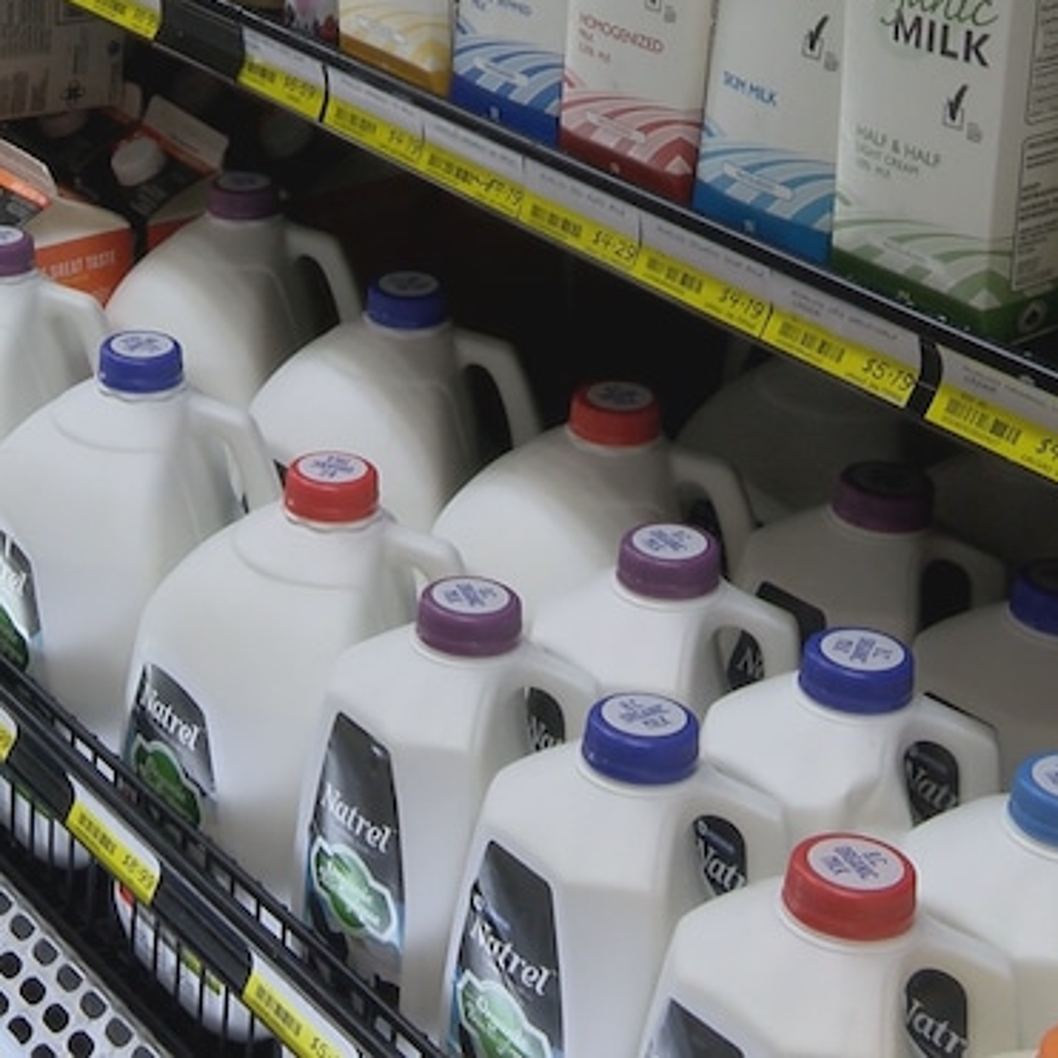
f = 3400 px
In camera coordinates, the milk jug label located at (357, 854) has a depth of 1.35 metres.
